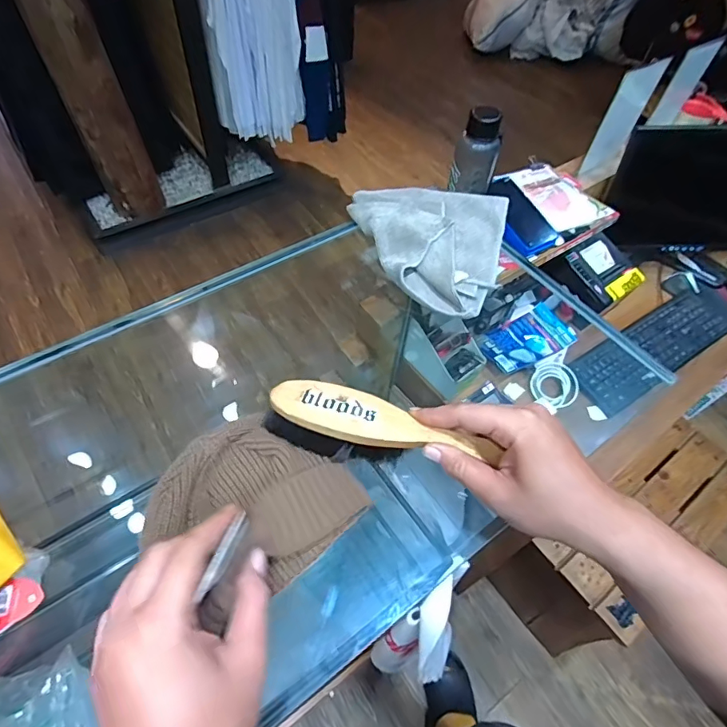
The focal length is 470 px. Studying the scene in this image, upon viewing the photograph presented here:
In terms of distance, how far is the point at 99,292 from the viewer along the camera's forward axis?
2.170 m

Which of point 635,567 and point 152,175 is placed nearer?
point 635,567

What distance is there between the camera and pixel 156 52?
2.027 meters

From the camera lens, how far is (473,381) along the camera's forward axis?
1018mm

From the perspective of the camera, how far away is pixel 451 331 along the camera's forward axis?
925mm

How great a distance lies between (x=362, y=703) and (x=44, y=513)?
3.896 feet

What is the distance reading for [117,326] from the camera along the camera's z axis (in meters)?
0.506

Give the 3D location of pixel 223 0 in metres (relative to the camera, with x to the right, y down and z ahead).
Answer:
(-0.547, -1.417, 1.838)

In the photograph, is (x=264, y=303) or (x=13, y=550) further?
(x=264, y=303)

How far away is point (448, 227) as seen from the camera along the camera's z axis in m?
0.591

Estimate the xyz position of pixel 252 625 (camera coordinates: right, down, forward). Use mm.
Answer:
(-69, 164, 296)

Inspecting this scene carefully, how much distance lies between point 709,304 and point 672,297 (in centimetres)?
11.2

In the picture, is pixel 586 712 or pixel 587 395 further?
pixel 586 712

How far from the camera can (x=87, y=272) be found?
223.4 cm

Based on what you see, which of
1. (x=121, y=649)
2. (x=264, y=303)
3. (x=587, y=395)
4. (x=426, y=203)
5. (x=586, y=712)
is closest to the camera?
(x=121, y=649)

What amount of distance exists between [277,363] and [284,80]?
1371 millimetres

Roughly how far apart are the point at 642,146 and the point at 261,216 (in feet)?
5.841

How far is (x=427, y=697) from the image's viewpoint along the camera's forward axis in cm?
133.5

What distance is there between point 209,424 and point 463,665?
1.190 meters

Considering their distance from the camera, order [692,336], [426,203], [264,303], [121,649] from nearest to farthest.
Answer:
1. [121,649]
2. [426,203]
3. [692,336]
4. [264,303]

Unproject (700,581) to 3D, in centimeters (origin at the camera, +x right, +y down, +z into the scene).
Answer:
(23.6, 15.3, 33.0)

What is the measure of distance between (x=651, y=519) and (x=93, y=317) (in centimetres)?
225.2

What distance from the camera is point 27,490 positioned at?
64.25 inches
